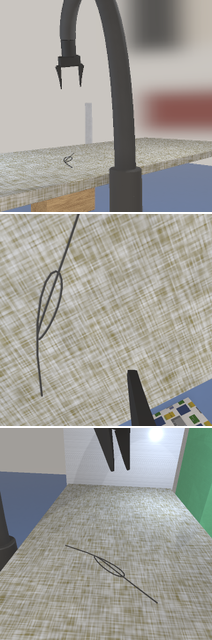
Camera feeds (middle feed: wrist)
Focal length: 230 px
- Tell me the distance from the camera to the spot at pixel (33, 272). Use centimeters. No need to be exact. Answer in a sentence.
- I'd say 35 cm.
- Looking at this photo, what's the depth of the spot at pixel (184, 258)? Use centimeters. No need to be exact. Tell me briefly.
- Depth: 39 cm.
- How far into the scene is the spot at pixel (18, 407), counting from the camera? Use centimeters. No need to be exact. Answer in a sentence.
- Its depth is about 42 cm.
